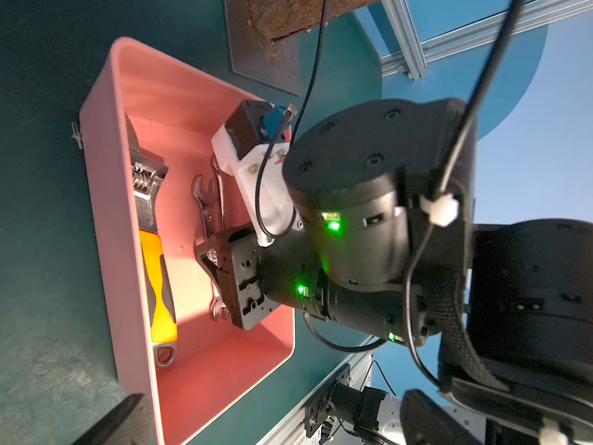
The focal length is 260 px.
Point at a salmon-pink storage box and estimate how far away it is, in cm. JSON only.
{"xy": [176, 102], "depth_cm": 19.6}
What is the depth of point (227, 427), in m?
0.324
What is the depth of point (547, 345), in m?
0.107
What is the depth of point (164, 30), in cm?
22.1
